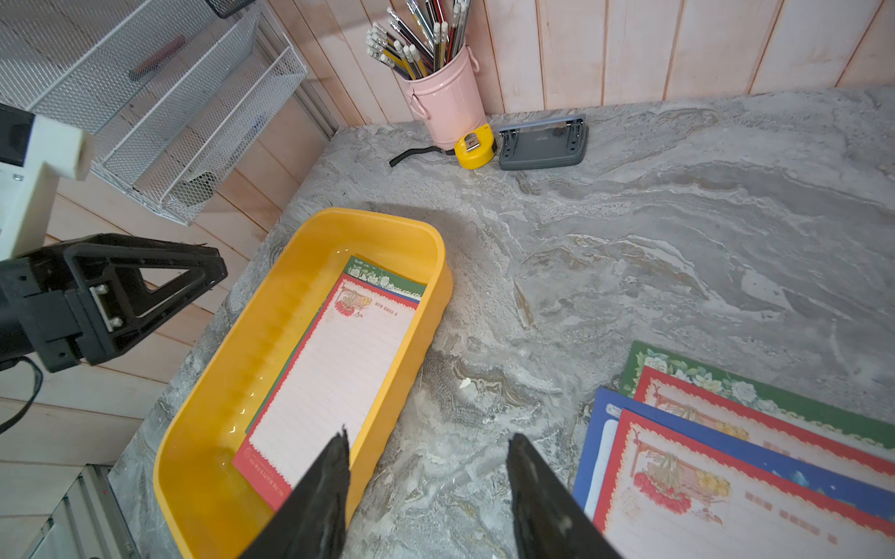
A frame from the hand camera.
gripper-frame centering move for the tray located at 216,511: 22 cm to the left / 25 cm down
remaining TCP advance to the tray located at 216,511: 12 cm
